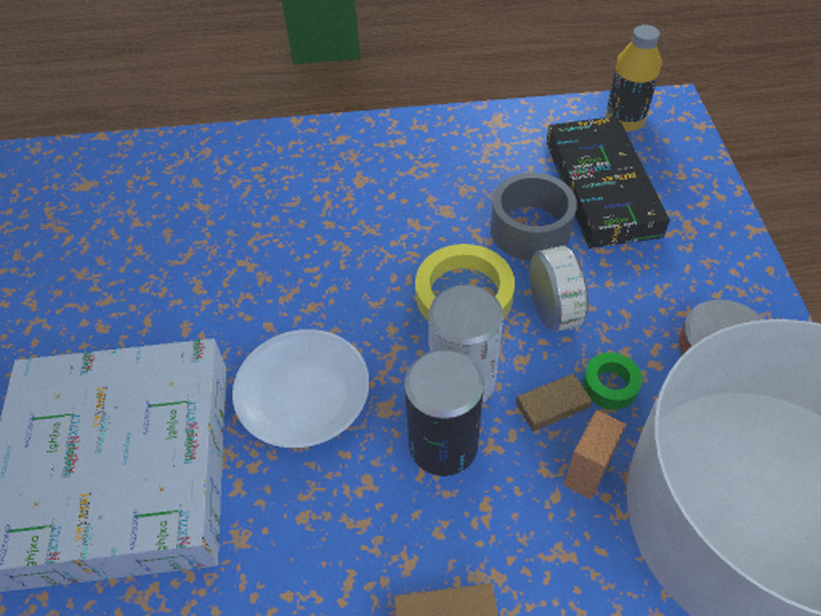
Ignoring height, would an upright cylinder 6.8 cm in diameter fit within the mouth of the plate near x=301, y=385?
yes
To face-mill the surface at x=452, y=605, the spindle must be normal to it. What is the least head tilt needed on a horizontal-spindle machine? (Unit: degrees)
90
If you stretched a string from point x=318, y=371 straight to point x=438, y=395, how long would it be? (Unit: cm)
19.6
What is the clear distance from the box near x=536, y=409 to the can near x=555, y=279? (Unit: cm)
4.7
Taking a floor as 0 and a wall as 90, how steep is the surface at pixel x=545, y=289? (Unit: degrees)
89
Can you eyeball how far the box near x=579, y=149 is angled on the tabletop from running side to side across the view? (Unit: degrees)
81
